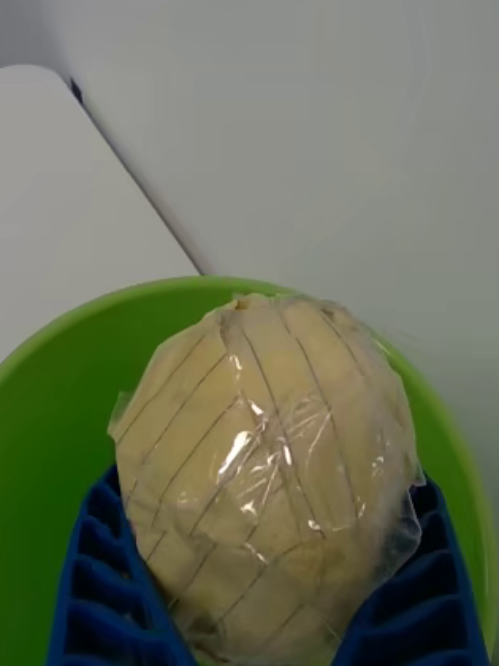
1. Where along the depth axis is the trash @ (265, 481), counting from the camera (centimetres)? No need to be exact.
10 cm.
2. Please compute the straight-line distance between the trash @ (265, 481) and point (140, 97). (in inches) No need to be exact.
18 in.
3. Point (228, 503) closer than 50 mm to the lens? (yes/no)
No.
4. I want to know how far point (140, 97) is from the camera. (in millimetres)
499 mm.
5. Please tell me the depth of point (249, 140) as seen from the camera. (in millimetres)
384 mm.
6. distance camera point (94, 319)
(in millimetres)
215 mm.
